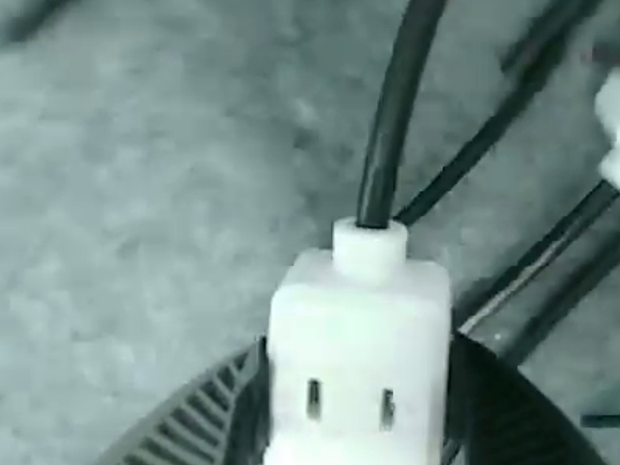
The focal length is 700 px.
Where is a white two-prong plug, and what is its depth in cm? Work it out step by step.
Pixel: (359, 327)
Edges: (272, 380), (445, 392)
Apparent size = √((445 − 272)² + (392 − 380)²) = 173 px
Physical size ≈ 2.8 cm
Depth = focal length × physical size ÷ apparent size = 700 × 2.8 ÷ 173 = 11.3 cm
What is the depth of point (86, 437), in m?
0.21
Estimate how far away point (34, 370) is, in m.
0.20
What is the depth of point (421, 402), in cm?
11.3
